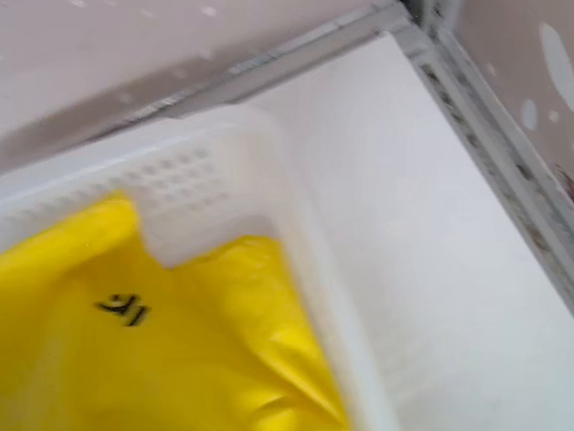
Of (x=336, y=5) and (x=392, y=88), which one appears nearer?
(x=392, y=88)

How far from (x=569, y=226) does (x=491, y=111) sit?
12.0 cm

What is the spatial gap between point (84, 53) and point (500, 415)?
15.19 inches

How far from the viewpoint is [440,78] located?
396 mm

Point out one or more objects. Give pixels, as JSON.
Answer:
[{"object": "yellow shorts", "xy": [80, 404]}]

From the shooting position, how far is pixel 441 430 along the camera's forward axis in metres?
0.287

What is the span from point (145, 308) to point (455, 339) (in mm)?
204

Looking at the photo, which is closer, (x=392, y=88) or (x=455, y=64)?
(x=392, y=88)

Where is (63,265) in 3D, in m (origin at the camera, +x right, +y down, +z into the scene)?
(-0.120, 0.025, 0.259)

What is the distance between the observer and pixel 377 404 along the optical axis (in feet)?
0.692

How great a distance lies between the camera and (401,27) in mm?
413

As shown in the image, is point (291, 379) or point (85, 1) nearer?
point (291, 379)

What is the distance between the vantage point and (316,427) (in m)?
0.215

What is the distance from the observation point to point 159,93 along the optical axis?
416mm

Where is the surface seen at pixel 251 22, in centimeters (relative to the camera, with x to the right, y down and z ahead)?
(-2.9, -15.7, 39.3)

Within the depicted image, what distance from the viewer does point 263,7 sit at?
38.4 cm

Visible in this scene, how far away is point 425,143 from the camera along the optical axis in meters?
0.352

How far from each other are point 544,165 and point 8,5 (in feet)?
1.394
